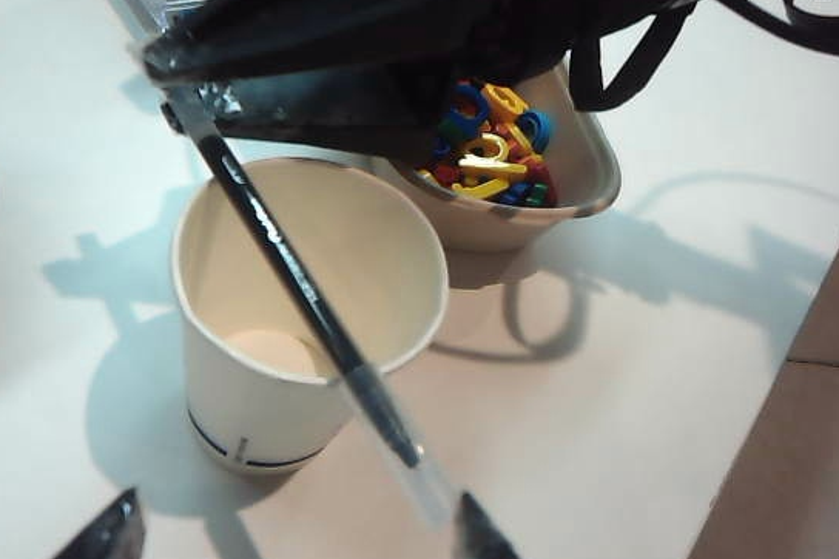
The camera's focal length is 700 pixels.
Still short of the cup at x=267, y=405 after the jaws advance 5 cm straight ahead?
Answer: yes
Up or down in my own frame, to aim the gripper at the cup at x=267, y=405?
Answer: down
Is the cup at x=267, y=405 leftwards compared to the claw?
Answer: yes
